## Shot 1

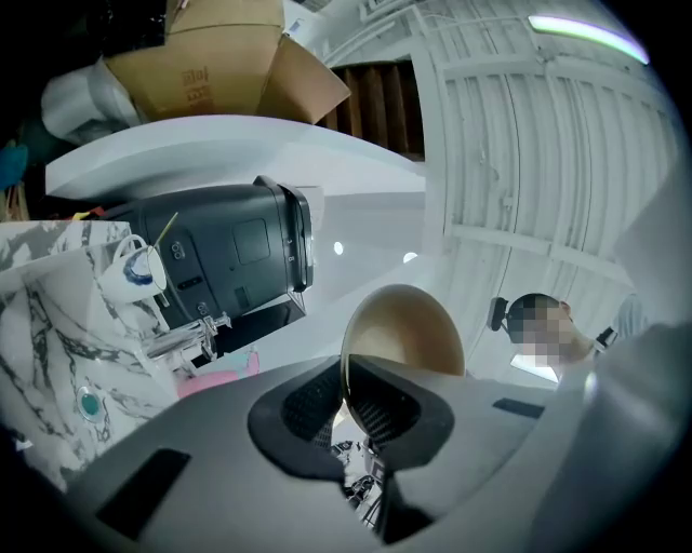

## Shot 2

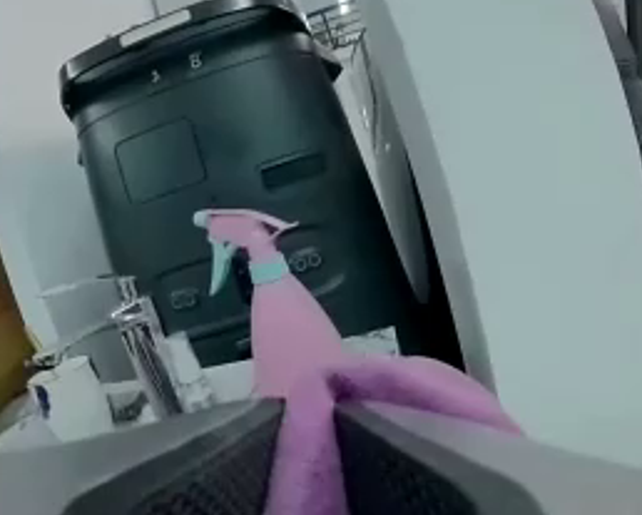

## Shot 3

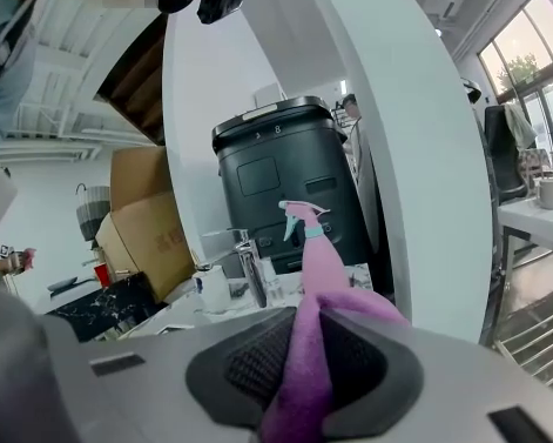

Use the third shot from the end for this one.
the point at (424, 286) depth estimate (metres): 1.3
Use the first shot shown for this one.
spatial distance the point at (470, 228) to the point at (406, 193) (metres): 1.7
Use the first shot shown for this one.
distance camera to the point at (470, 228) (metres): 1.3
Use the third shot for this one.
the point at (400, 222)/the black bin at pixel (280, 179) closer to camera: point at (400, 222)
